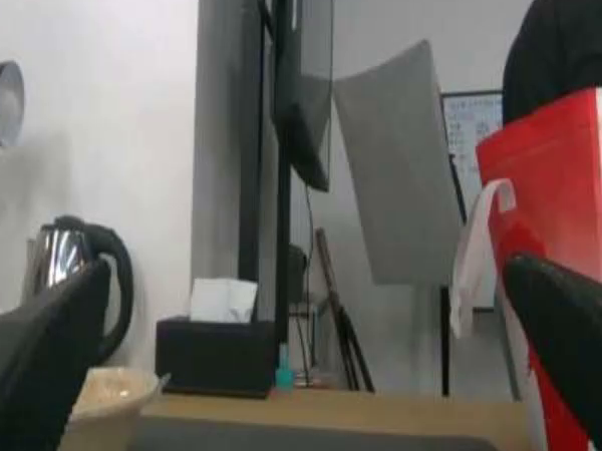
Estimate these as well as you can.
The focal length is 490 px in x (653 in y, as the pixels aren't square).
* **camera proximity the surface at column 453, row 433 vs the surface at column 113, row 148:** the surface at column 453, row 433
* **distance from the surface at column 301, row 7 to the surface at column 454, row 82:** 225 cm
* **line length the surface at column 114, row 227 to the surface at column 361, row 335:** 252 cm
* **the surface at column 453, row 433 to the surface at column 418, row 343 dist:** 265 cm
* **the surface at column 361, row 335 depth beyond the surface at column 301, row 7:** 241 cm
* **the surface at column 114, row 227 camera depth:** 99 cm
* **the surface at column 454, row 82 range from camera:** 295 cm
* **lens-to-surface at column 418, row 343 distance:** 326 cm
